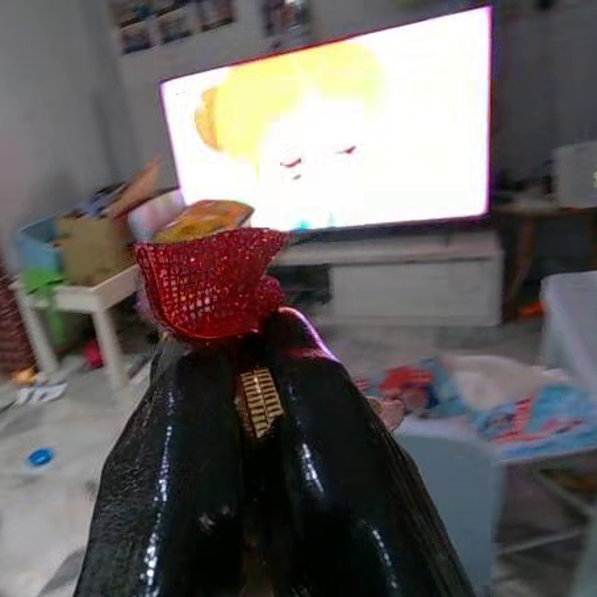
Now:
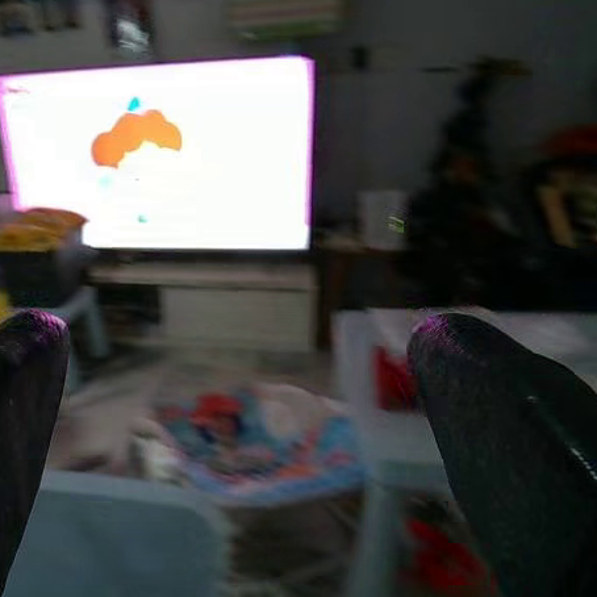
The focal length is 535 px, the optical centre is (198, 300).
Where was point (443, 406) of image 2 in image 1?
on the gripper
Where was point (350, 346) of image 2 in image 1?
[569, 309]
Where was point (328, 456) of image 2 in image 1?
[550, 424]
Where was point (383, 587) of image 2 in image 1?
out of view
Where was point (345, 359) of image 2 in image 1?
[565, 323]
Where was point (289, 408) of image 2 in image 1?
[492, 378]
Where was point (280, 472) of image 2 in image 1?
[491, 442]
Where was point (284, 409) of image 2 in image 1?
[485, 380]
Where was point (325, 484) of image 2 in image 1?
[557, 449]
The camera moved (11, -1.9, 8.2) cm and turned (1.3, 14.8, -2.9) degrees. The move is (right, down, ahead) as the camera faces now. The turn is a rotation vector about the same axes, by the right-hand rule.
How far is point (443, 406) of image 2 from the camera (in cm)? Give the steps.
Same point in image 1: it moves with the camera, so can't triangulate
Depth: about 9.1 cm
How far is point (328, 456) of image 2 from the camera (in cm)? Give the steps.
Same point in image 1: (550, 424)
Lens distortion: small
Corrected for the turn = (550, 424) rotated by (-1.3, -14.8, 2.9) degrees = (373, 434)
Parallax in x = 373 - 328 = 45 px
Pixels from centre = 373 - 198 = 175 px
Depth = (focal length * move right - pixels from centre * move ahead) / parallax = (535 * 11 - 175 * 8.2) / 45 = (5885 - 1435) / 45 = 4450 / 45 = 98.9 cm
